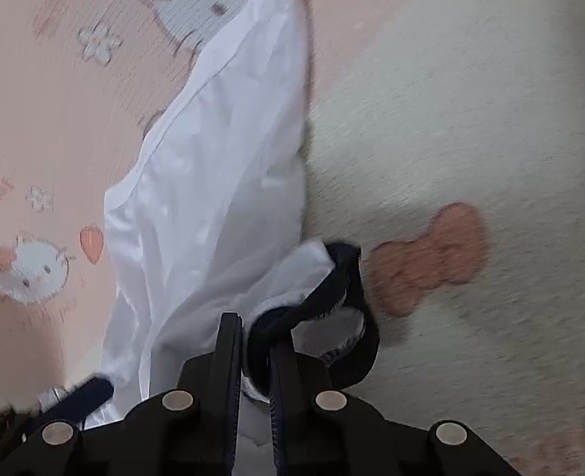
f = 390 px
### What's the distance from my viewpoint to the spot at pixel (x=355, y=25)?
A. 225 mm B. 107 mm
A.

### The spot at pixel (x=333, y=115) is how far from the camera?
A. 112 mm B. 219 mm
B.

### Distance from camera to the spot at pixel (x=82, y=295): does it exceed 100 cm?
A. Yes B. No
B.

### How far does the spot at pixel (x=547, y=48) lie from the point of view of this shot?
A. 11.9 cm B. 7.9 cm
A.

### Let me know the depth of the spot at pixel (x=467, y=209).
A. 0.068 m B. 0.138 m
B.

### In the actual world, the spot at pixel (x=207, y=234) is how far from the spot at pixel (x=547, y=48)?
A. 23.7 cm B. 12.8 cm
A.

